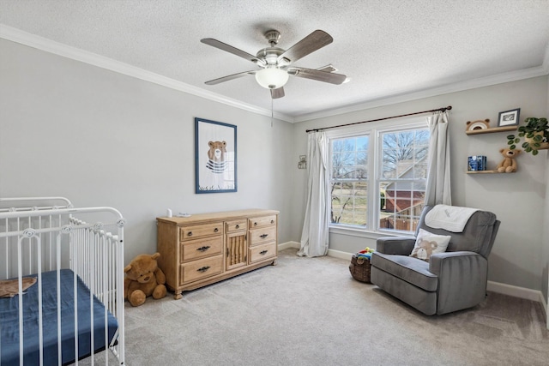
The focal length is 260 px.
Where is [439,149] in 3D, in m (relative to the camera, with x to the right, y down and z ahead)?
(2.05, -0.42, 3.26)

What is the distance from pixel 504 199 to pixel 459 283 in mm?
1267

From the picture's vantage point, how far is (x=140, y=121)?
2967 millimetres

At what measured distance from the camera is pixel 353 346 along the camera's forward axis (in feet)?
6.59

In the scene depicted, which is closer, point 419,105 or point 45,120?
point 45,120

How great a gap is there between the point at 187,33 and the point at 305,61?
1150mm

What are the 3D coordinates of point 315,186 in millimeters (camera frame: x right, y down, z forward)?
(704, 59, 4527)

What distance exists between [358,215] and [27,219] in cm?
408

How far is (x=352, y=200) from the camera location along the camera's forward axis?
4367mm

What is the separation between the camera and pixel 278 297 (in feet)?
9.41

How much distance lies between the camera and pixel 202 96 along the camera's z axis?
355 centimetres

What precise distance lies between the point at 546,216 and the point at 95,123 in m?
4.62

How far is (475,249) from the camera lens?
266 cm

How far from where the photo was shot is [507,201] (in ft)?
9.66

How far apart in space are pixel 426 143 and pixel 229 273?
317 cm

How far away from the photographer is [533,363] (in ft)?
5.95

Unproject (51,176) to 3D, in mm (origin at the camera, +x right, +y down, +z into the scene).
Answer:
(-2036, -63, 2398)

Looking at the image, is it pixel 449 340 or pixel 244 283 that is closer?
pixel 449 340

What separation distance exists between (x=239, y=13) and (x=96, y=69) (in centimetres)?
170

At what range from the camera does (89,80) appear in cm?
260

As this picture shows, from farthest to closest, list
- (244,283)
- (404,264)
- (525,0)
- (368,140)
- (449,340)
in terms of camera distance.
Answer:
(368,140), (244,283), (404,264), (449,340), (525,0)

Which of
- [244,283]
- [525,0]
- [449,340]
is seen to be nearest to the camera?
[525,0]

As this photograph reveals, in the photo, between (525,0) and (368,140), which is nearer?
(525,0)
